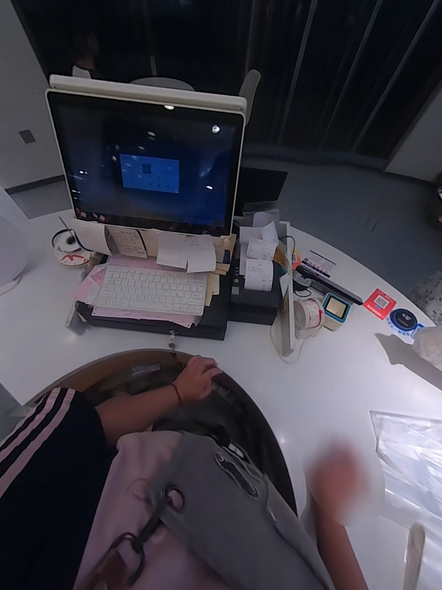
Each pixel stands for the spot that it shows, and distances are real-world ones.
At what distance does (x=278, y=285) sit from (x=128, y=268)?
445mm

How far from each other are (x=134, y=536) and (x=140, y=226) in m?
0.527

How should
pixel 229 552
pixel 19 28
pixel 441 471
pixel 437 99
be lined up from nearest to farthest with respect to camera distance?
1. pixel 229 552
2. pixel 441 471
3. pixel 19 28
4. pixel 437 99

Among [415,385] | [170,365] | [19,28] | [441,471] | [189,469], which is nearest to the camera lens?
[189,469]

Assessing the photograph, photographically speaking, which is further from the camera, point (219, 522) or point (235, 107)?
point (235, 107)

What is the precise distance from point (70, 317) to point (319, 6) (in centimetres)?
268.7

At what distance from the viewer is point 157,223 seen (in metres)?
0.531

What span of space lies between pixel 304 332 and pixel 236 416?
71.4cm

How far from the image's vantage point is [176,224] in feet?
1.752

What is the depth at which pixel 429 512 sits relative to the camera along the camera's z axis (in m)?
0.455

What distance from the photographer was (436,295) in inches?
29.51

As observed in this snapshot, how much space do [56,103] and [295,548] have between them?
0.770m

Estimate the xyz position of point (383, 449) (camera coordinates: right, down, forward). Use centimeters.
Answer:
(40.2, 38.1, 54.4)

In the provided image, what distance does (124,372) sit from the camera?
0.877 m

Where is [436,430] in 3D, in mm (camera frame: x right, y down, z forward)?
(544, 342, 555)

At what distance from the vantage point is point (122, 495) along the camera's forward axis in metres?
0.189

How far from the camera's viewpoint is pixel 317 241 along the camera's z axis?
0.974 m

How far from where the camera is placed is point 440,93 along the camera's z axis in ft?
5.779

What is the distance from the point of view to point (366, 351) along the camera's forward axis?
2.300 feet

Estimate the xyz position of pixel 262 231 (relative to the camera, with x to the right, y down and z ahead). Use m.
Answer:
(0.126, -0.194, 0.676)

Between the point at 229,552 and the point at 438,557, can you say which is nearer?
the point at 229,552

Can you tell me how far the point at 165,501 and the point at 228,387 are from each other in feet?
3.374

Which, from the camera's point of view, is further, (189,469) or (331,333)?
(331,333)
